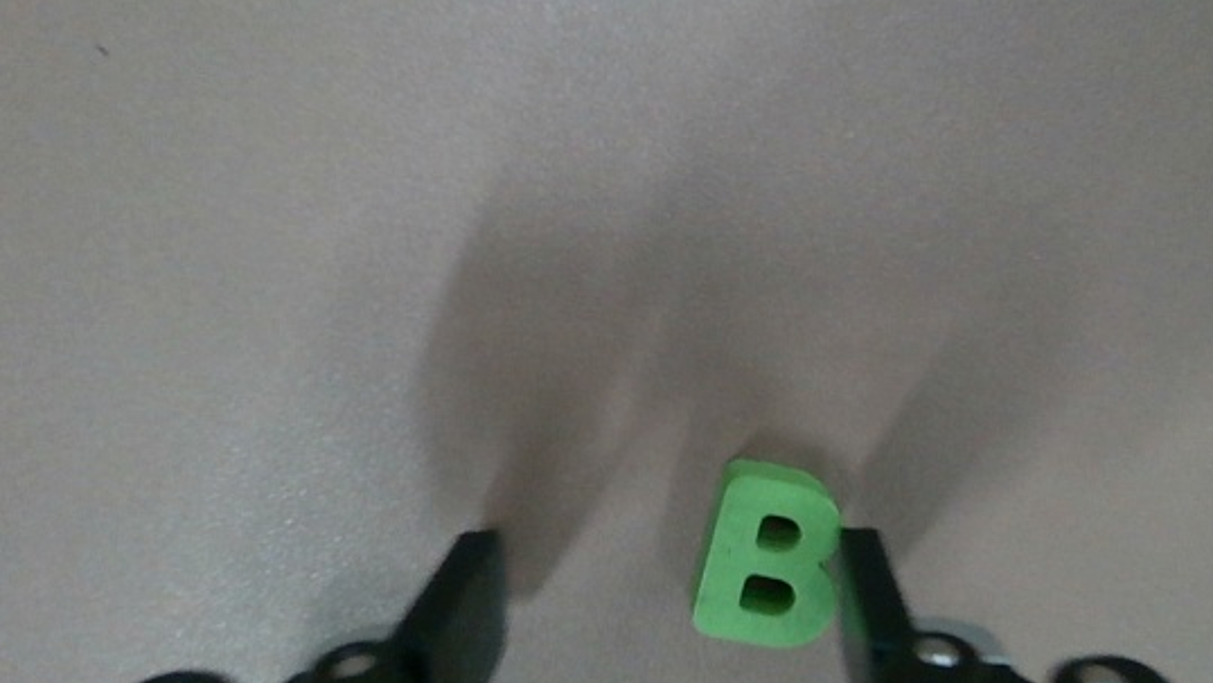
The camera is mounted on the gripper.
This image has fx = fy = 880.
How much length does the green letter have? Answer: 3.1 cm
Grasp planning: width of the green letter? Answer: 2.0 cm
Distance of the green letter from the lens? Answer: 15.5 cm
